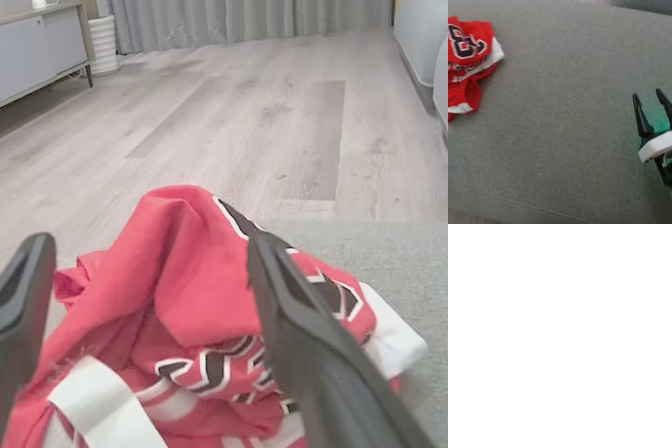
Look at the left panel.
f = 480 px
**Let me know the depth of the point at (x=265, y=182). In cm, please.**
About 137.9 centimeters

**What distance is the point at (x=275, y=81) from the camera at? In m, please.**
About 2.390 meters

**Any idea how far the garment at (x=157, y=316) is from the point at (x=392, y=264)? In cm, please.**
About 20.9 centimeters

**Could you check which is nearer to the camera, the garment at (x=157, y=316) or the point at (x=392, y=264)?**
The garment at (x=157, y=316)

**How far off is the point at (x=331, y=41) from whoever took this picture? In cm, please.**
About 313.8 centimeters

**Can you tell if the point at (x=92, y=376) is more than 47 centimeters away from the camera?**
No

